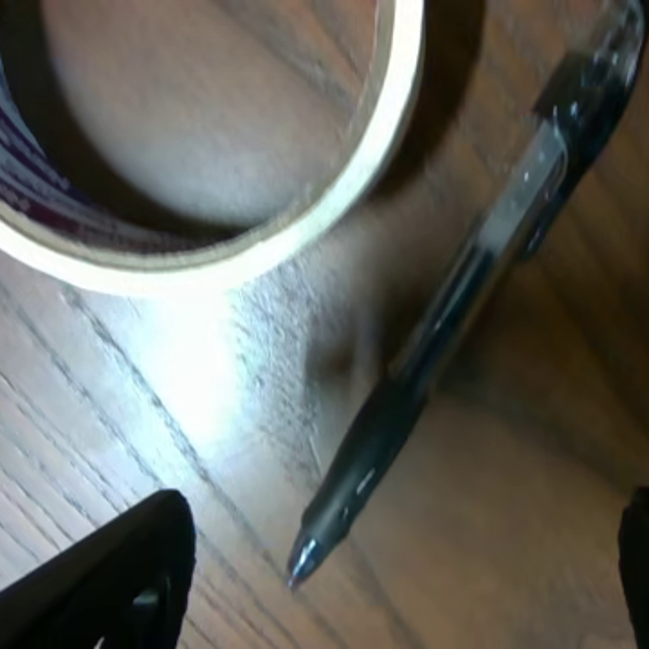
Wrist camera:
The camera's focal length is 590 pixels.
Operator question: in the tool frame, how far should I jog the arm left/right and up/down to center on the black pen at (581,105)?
You'd move 1.2 in right and 2.5 in up.

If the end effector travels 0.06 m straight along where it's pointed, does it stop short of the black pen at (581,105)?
No

